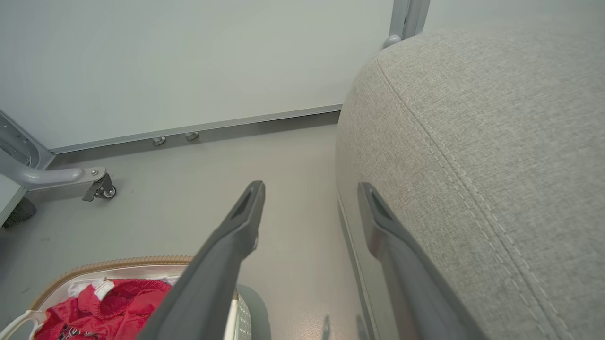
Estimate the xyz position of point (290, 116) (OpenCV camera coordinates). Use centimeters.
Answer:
(-3.1, -14.5, 64.3)

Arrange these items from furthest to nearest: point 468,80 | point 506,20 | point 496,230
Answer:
point 506,20 > point 468,80 > point 496,230

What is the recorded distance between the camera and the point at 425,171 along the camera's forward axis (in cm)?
16.5

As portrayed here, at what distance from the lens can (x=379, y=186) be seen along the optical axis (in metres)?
0.205

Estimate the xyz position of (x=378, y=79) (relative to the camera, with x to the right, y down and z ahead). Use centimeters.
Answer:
(8.1, -9.5, 24.3)

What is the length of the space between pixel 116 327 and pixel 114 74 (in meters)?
0.504

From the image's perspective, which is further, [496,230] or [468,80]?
[468,80]

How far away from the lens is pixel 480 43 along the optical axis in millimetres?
208

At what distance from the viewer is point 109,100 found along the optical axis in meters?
0.547

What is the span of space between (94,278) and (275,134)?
1.649ft

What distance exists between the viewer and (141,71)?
1.655ft

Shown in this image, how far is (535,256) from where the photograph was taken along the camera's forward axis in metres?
0.107

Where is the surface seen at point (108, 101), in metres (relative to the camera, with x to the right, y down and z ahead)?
(-0.470, -0.166, 0.547)

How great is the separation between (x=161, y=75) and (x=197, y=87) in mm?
77

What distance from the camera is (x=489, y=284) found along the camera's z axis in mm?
117

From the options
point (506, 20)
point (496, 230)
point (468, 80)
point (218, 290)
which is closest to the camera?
point (218, 290)

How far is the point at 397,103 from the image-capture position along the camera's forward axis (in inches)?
8.22

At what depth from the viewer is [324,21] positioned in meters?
0.473

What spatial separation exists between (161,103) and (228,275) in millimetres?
629

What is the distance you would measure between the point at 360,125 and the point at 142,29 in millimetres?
486

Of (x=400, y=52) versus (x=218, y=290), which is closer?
(x=218, y=290)

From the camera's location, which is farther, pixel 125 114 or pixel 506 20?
pixel 125 114

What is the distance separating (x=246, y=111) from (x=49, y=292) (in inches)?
19.63
